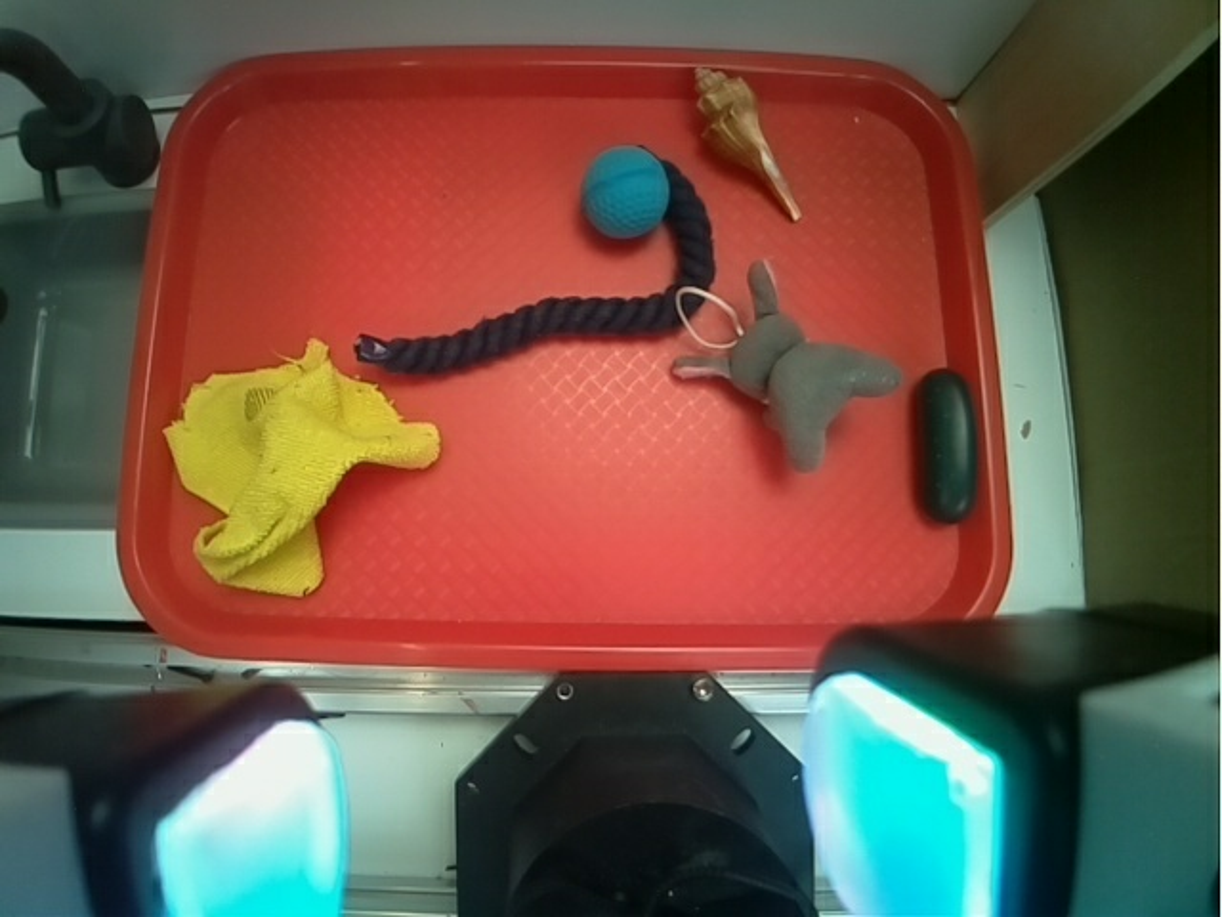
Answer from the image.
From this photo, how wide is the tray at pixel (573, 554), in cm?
41.1 cm
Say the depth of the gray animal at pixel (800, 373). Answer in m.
0.258 m
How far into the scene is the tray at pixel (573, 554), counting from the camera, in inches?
11.6 in
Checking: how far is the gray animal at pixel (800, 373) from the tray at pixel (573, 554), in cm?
12.8 cm
